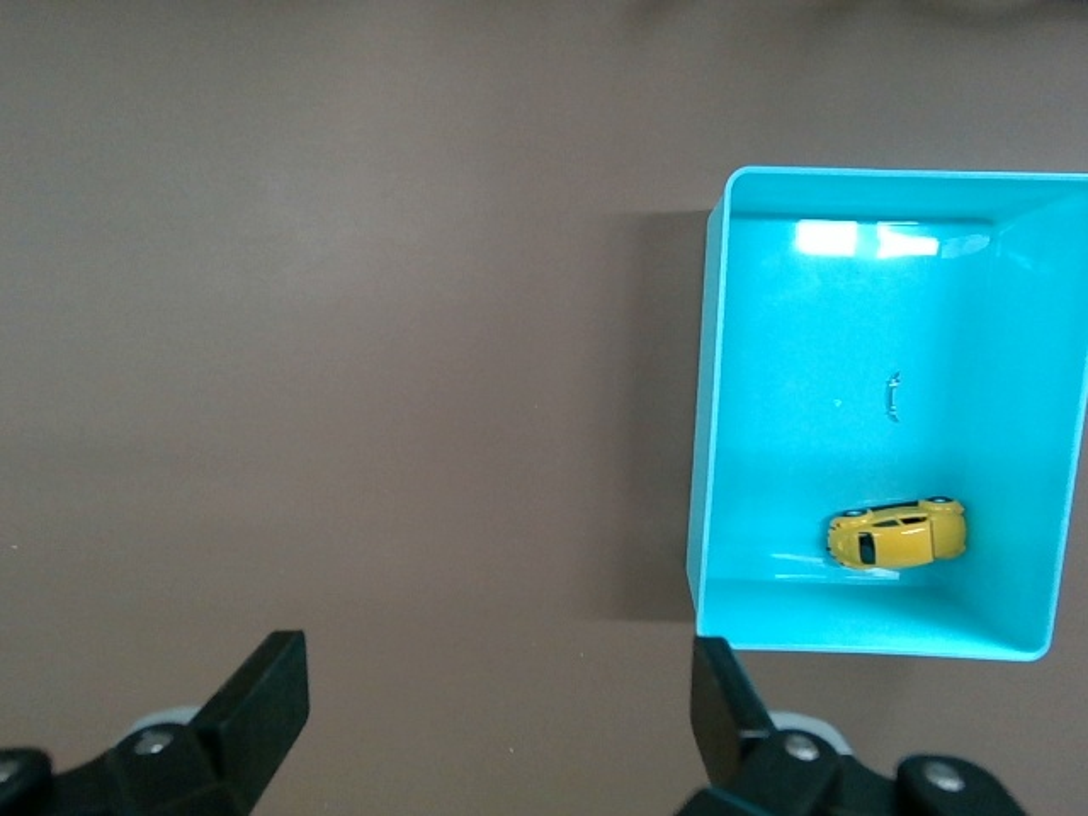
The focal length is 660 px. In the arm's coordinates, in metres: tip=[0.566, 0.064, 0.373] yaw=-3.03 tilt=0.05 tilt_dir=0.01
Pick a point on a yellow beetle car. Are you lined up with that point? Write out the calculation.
Yellow beetle car: pixel (908, 534)
Spot straight below the gripper: (552, 432)
Gap right in the picture ~ 0.270 m
Gap up in the picture ~ -0.076 m
Picture right, in the arm's axes = (cos(yaw), sin(yaw)) = (cos(-3.03), sin(-3.03)) = (-0.994, -0.111)
Picture up, in the arm's axes = (-sin(yaw), cos(yaw)) = (0.111, -0.994)
Move = gap right * picture right + gap up * picture up = 0.270 * (-0.994, -0.111) + (-0.076) * (0.111, -0.994) = (-0.277, 0.046) m
Goal = tip + move = (0.566, 0.064) + (-0.277, 0.046) = (0.289, 0.110) m
Distance to move = sqrt((-0.277)**2 + 0.046**2) = 0.281 m
Lined up (within 0.02 m)? 0.281 >= 0.02, so no
